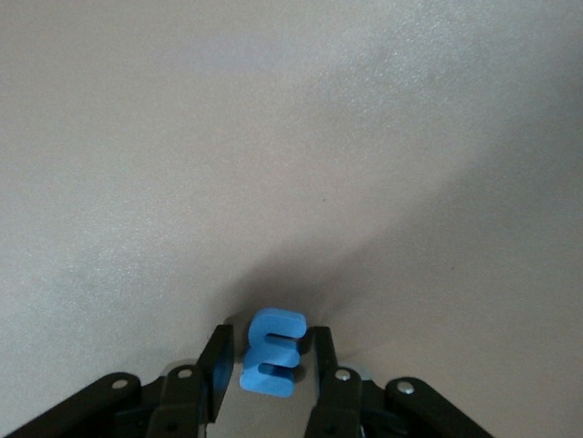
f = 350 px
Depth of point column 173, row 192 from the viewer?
Close to 15.1 cm.
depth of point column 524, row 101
Estimated at 14.4 cm.
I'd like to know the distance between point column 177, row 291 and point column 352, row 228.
Estimated: 8.2 cm.
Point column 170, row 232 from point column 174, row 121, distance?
Just about 4.7 cm.
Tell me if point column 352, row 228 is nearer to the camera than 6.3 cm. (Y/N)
N
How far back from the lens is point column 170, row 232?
The depth is 15.3 cm.
